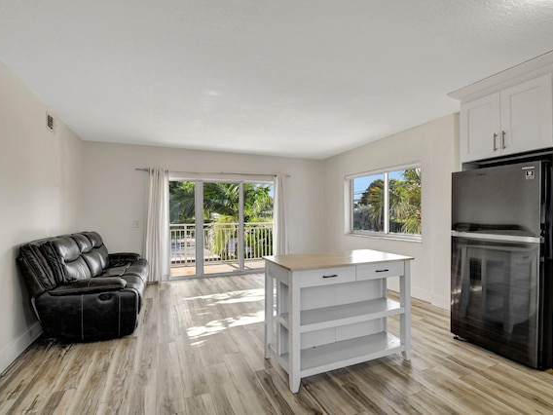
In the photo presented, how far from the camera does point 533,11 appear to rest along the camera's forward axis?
1818 millimetres

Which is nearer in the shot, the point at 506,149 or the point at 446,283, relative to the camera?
the point at 506,149

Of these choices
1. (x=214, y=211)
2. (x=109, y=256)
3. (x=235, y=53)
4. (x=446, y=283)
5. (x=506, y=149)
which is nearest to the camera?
(x=235, y=53)

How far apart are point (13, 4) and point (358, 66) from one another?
240cm

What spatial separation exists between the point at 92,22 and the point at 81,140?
364cm

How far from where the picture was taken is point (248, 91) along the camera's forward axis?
2.96 metres

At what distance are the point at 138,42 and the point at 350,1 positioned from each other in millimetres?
1491

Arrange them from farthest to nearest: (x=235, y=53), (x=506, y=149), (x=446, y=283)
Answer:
(x=446, y=283), (x=506, y=149), (x=235, y=53)

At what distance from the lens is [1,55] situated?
7.43 ft

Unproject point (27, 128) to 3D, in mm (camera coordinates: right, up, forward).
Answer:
(-2500, 797, 2881)

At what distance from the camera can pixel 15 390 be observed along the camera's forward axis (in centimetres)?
209

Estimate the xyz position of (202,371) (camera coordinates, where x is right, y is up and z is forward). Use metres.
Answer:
(-0.60, -1.33, 2.35)

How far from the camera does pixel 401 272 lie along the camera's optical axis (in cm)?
252

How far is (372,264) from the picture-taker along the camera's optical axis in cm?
237

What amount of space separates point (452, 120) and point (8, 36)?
4.44 metres

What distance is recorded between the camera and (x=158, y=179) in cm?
535

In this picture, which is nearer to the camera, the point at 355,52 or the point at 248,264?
the point at 355,52

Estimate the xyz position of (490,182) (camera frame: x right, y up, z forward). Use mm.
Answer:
(1924, 224, 2657)

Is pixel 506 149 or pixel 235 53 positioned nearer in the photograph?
pixel 235 53

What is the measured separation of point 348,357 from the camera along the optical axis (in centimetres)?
226

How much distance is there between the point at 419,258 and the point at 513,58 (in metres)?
2.67

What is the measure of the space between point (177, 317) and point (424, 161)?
3.91m

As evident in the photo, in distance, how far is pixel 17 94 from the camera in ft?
8.67
